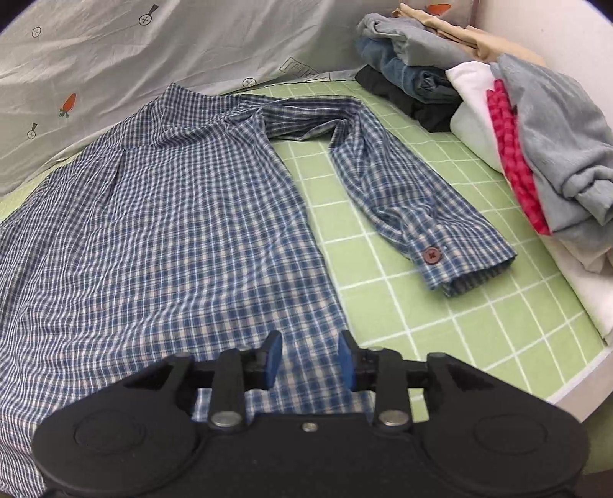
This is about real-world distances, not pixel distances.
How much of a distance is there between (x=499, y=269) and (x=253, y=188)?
24.8cm

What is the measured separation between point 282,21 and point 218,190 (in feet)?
1.460

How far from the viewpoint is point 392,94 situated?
39.4cm

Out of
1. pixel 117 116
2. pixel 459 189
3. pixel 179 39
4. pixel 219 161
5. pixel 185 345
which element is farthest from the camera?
pixel 117 116

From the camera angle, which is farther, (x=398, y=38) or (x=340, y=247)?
(x=398, y=38)

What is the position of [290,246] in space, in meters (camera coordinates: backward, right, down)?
(-0.220, -0.017, -0.014)

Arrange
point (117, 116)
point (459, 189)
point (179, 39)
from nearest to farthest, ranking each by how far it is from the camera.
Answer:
point (459, 189)
point (179, 39)
point (117, 116)

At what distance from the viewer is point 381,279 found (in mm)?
218

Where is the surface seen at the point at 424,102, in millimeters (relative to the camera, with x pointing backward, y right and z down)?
(-330, 158, -229)

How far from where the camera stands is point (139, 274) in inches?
8.79

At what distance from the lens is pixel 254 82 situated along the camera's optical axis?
508 millimetres

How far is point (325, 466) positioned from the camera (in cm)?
4.3

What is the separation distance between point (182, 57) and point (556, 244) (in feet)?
2.308

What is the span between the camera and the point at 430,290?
21.0 centimetres

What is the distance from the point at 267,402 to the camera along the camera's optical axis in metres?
0.158

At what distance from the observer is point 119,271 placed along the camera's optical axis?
226mm

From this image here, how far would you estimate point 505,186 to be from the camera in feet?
0.926

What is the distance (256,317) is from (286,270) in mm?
41

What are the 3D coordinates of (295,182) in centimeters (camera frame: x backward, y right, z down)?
(-29.2, -1.7, -8.7)

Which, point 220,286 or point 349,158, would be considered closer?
point 220,286

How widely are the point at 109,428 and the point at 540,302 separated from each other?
11.33 inches

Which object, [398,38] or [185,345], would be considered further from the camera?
[398,38]

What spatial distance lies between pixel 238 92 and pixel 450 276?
55.1 centimetres
